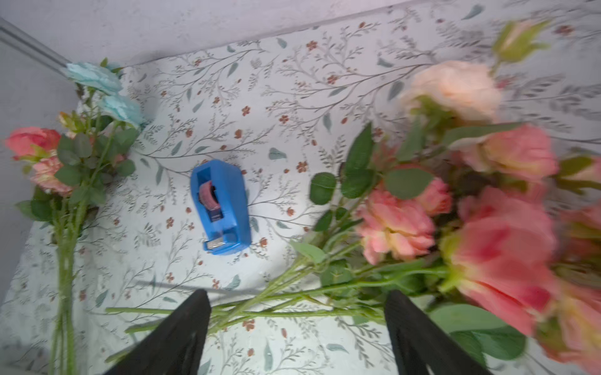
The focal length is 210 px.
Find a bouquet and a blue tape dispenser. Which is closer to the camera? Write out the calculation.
Bouquet: pixel (76, 162), depth ≈ 34.9 cm
Blue tape dispenser: pixel (218, 190), depth ≈ 27.3 cm
Compare the depths: 27.3 < 34.9
Closer: blue tape dispenser
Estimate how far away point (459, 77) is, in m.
0.159
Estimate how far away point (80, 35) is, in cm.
46.1
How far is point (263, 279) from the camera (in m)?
0.275
